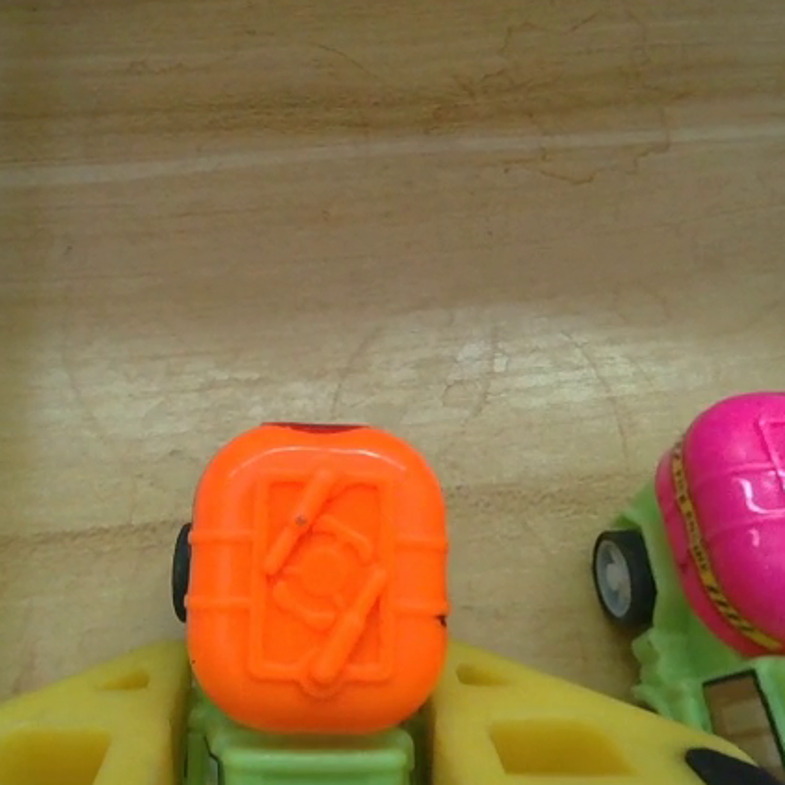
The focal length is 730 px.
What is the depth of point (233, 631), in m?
0.067
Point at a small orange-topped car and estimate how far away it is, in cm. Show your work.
Pixel: (311, 555)
Edges: (310, 426), (310, 731)
Size in pixels = 731 - 426 = 305 px
Actual size ≈ 2.8 cm
Distance = focal length · actual size / size in pixels = 730 · 2.8 / 305 = 6.7 cm
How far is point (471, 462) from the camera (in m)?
0.114
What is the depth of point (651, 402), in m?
0.119
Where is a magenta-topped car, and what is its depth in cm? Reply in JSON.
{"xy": [745, 560], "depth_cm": 7.7}
